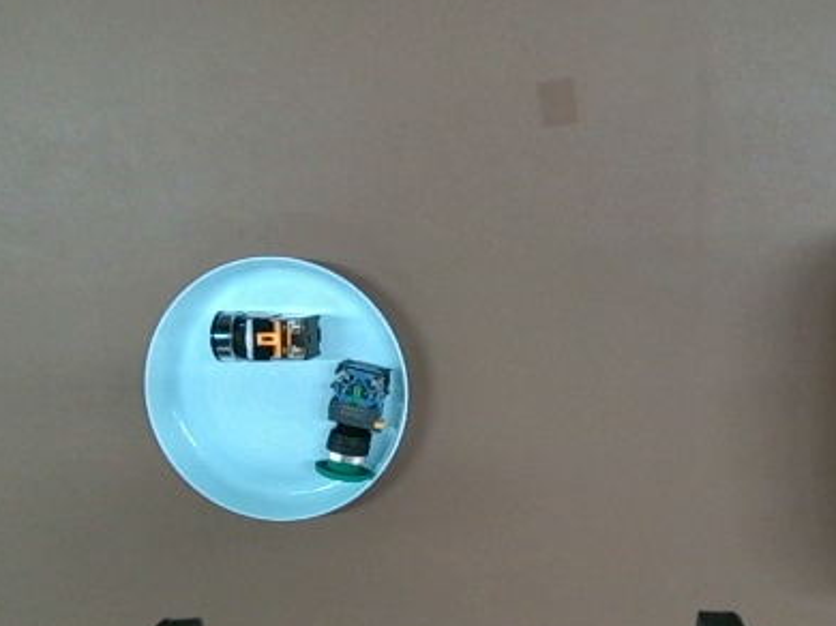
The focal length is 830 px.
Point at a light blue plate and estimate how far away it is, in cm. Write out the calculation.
Position in the image: (241, 427)
Opposite edges: (146, 389), (408, 389)
Apparent size = 408 - 146 = 262 px
Real size ≈ 18.3 cm
Distance from the camera = focal length * real size / apparent size = 830 * 18.3 / 262 = 58.0 cm
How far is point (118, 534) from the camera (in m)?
0.61
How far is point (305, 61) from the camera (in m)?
0.56
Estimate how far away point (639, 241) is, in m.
0.56
